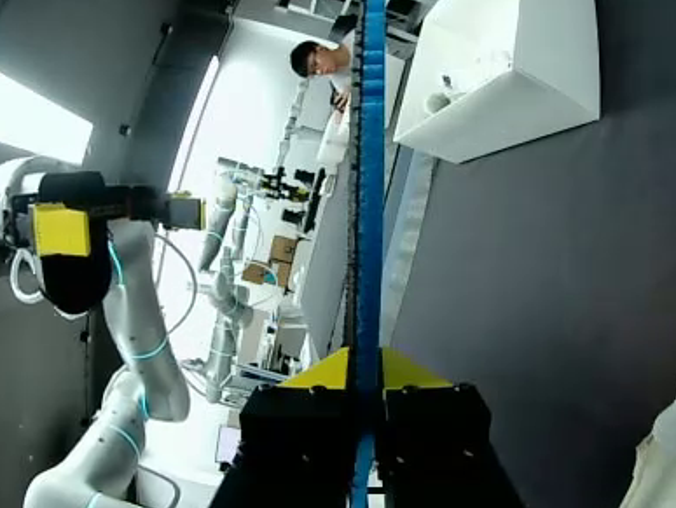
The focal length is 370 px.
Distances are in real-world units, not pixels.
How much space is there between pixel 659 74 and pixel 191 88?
5.069m

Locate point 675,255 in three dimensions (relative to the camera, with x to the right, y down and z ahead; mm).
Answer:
(288, 12, 217)

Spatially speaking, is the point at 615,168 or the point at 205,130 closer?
the point at 615,168

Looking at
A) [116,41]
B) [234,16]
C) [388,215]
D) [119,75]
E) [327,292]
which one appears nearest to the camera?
[388,215]

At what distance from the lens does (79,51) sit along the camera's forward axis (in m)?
2.493

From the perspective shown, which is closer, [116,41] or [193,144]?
[116,41]

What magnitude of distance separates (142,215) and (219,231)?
4.222ft

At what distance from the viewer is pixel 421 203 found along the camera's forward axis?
0.836 meters

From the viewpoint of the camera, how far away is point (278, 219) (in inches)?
174.12

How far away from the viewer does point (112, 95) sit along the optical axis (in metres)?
3.431

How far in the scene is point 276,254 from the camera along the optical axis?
175.25 inches

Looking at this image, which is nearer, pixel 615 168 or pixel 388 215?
pixel 615 168

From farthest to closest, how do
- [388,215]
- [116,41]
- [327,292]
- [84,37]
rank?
[116,41], [84,37], [327,292], [388,215]

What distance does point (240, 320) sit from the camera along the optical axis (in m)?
1.662

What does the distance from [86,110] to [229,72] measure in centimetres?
207.2

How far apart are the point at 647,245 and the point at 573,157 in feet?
0.541

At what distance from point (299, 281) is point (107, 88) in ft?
10.494

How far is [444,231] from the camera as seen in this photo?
2.274 ft

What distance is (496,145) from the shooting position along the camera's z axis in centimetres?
52.7

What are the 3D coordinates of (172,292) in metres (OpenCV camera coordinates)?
(-2.244, 0.558, 4.605)

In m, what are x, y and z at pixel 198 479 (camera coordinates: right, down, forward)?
(-2.247, 3.602, 4.722)

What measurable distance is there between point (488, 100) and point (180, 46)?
520.1cm

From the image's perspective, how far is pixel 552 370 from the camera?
0.341 metres
